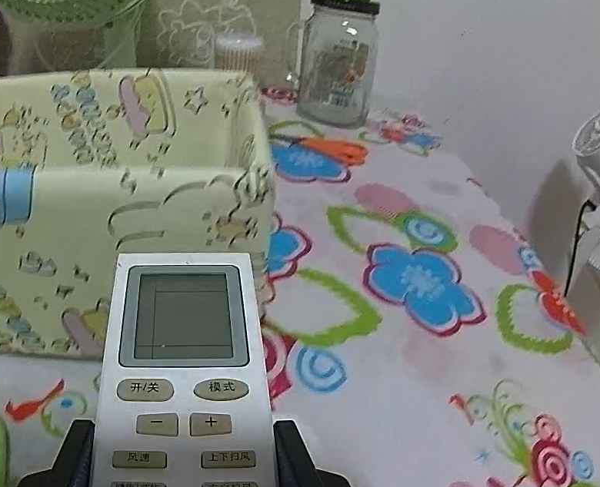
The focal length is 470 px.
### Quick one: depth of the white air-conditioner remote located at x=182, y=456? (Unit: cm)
Looks like 9.7 cm.

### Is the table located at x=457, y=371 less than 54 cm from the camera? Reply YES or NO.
YES

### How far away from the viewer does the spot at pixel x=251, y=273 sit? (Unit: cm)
I'd estimate 14.9 cm.

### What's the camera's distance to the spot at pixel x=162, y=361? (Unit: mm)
The depth is 117 mm.

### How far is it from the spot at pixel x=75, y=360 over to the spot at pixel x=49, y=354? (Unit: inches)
It's about 0.5 in.

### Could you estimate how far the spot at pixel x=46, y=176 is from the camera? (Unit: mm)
The camera is 143 mm from the spot at pixel x=46, y=176.

